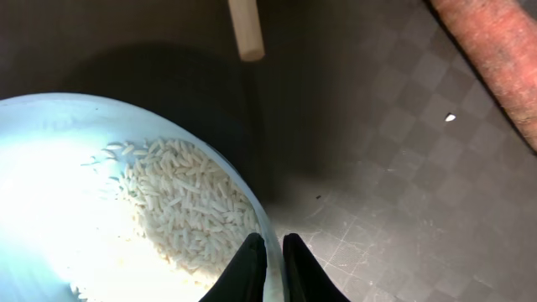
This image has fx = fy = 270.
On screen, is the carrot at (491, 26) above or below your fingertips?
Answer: above
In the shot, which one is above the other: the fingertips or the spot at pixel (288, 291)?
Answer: the fingertips
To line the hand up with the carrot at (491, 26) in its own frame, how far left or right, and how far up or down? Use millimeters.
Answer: right: 75 millimeters and up: 70 millimeters
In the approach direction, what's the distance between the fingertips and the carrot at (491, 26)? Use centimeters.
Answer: 3.0 centimeters
